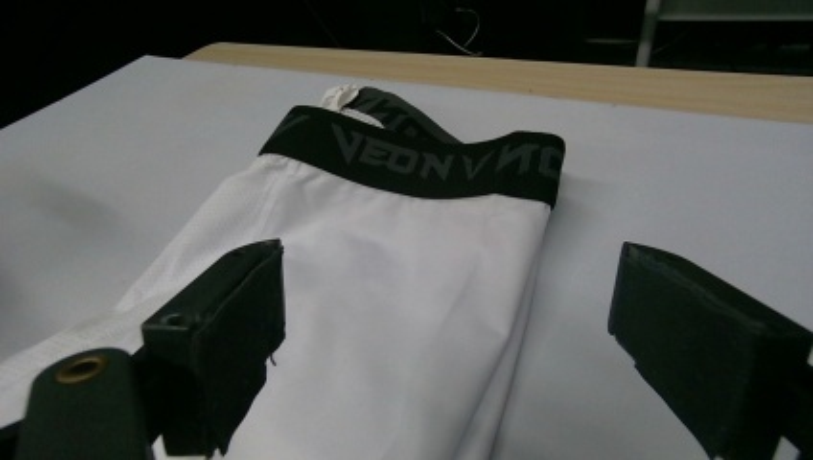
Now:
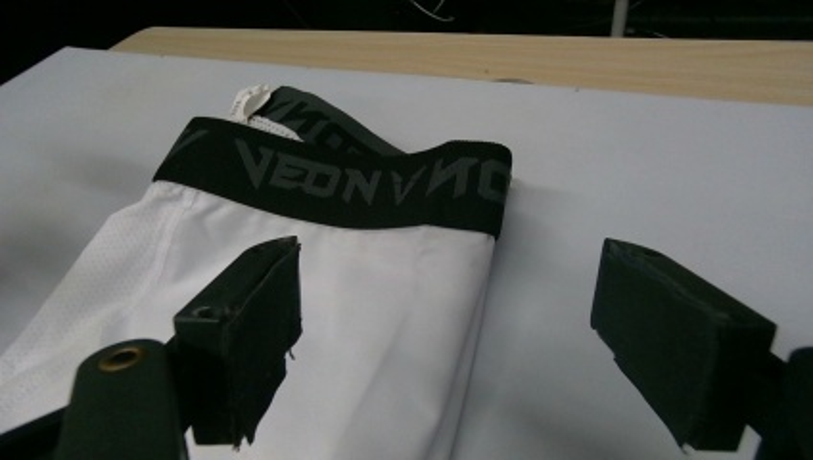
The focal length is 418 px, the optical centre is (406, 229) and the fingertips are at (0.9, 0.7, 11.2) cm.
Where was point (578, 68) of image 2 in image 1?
[612, 90]
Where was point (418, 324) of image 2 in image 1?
[488, 270]
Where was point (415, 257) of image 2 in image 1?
[485, 220]
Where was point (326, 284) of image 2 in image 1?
[406, 241]
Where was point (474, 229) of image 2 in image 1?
[536, 198]
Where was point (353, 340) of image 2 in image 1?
[430, 284]
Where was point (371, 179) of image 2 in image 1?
[444, 161]
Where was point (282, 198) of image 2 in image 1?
[370, 172]
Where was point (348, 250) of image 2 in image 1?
[424, 215]
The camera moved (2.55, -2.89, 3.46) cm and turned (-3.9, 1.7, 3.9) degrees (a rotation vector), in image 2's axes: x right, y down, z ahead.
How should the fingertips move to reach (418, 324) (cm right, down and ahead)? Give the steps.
In image 1: (488, 270)
Lens distortion: small
Corrected for the turn = (488, 270) rotated by (3.9, -1.7, -3.9) degrees = (477, 236)
Disparity in y = 236 - 324 = -88 px
Pixels from centre = 236 - 229 = 7 px
Depth = (focal length * move down - pixels from centre * move ahead) / disparity = (418 * (-2.89) - 7 * 3.46) / (-88) = (-1208.02 - 24.22) / (-88) = -1232.24 / (-88) = 14.0 cm
Right of the camera = (x - centre x) * depth / focal length = (418 - 406) * 14.0 / 418 = 0.4 cm
Down from the camera = (y - centre y) * depth / focal length = (324 - 229) * 14.0 / 418 = 3.2 cm
From the fingertips = (right, down, depth) - fingertips = (0.4, 3.2, 14.0) - (0.9, 0.7, 11.2) = (-0.5, 2.5, 2.8) cm
Would closing now pinch that exact spot? no
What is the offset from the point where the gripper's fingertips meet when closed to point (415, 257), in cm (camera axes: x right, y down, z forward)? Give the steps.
In image 1: (485, 220)
Lens distortion: small
Corrected for the turn = (485, 220) rotated by (3.9, -1.7, -3.9) degrees = (471, 187)
Disparity in y = 187 - 257 = -70 px
Pixels from centre = 187 - 229 = -42 px
Depth = (focal length * move down - pixels from centre * move ahead) / disparity = (418 * (-2.89) - (-42) * 3.46) / (-70) = (-1208.02 - (-145.32)) / (-70) = -1062.7 / (-70) = 15.2 cm
Right of the camera = (x - centre x) * depth / focal length = (415 - 406) * 15.2 / 418 = 0.3 cm
Down from the camera = (y - centre y) * depth / focal length = (257 - 229) * 15.2 / 418 = 1.0 cm
From the fingertips = (right, down, depth) - fingertips = (0.3, 1.0, 15.2) - (0.9, 0.7, 11.2) = (-0.6, 0.3, 4.0) cm
Would closing now pinch that exact spot? no
